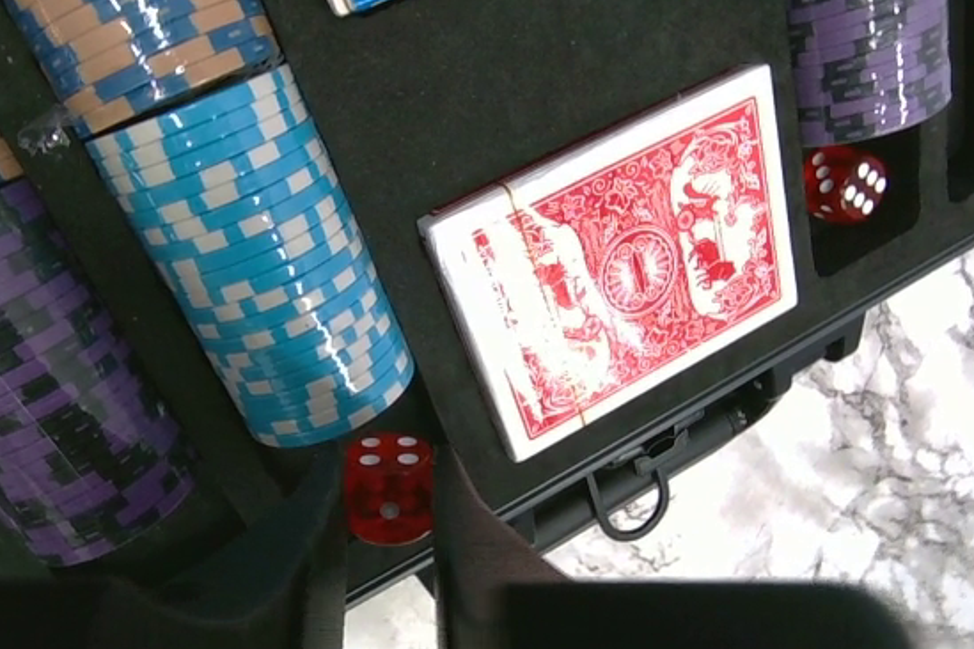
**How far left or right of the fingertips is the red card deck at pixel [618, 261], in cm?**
My estimate is 5.2 centimeters to the right.

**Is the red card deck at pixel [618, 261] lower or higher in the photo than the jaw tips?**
In the photo, the red card deck at pixel [618, 261] appears higher than the jaw tips.

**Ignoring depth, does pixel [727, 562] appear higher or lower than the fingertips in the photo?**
In the photo, pixel [727, 562] appears lower than the fingertips.

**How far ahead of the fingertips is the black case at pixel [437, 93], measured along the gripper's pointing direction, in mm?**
The black case at pixel [437, 93] is 53 millimeters ahead.

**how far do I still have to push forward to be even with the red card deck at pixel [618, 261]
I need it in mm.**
43 millimeters or so.

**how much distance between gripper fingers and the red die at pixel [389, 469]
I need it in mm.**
approx 12 millimeters

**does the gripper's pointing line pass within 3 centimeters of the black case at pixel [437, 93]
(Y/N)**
N

